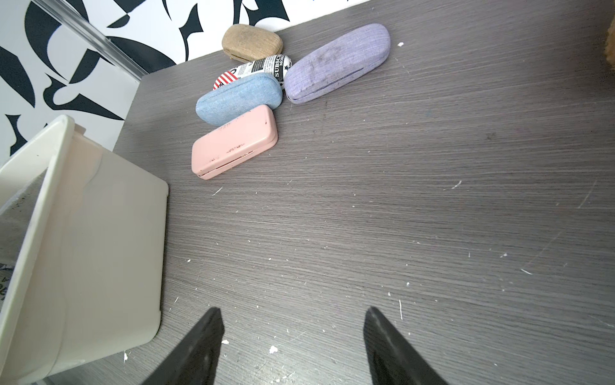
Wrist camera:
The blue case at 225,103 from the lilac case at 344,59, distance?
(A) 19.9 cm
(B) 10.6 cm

(A)

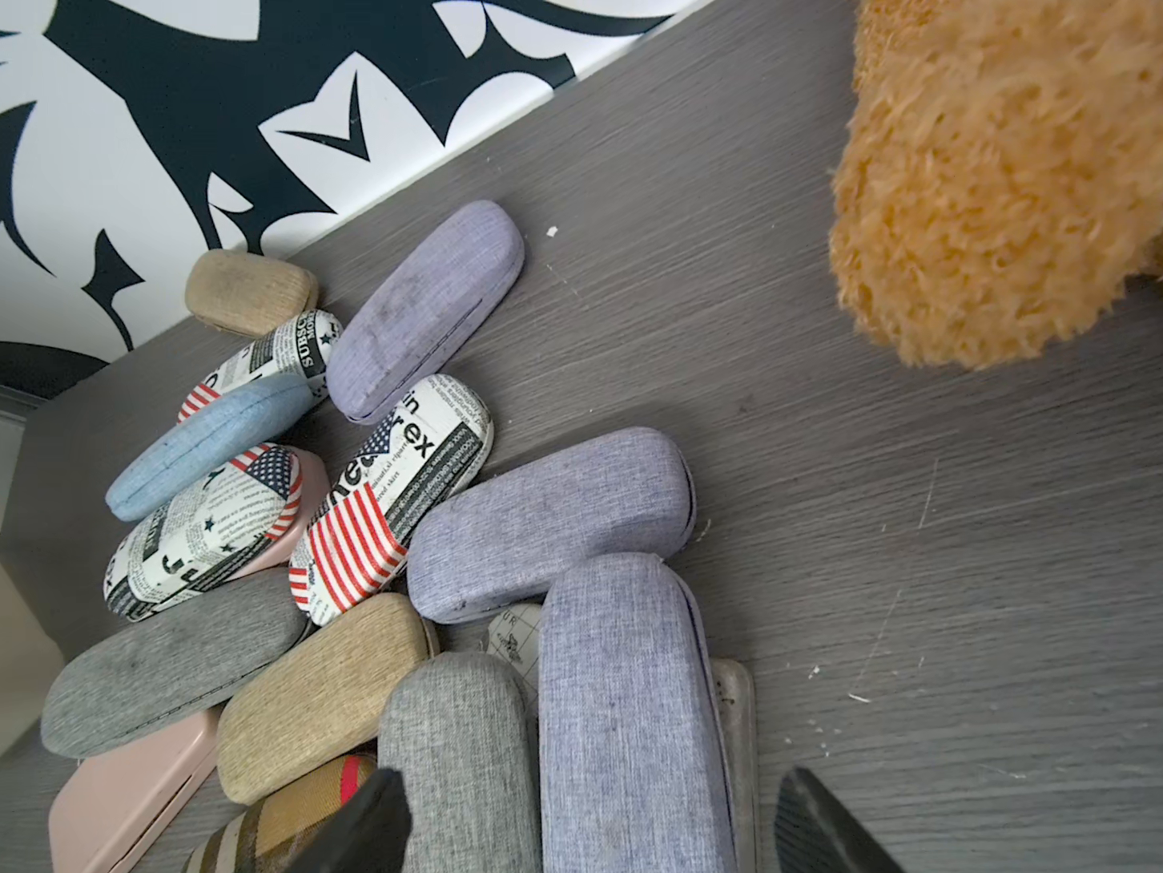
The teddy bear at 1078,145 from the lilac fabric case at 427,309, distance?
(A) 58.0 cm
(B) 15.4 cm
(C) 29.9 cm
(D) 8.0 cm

(C)

